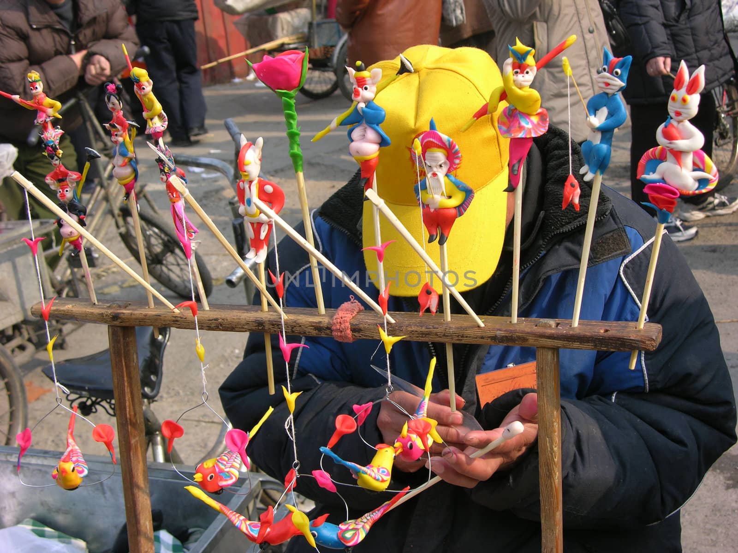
| farther target (the clown figurine located at x=520, y=104, the yellow baseball cap) | yellow baseball cap |
| front-most of the surface at x=430, y=209, the surface at x=9, y=473 | surface at x=430, y=209 |
| the white rabbit figurine located at x=682, y=134 or the surface at x=336, y=370 farther away | surface at x=336, y=370 |
| camera-to-bamboo stick located at x=449, y=320 distance (cm) | 103.1 |
| lens-to-surface at x=607, y=419 distance (cm) | 117.7 |
| spatial distance the yellow baseball cap located at x=478, y=169 to the white rabbit figurine located at x=682, y=134 (cm) | 31.8 |
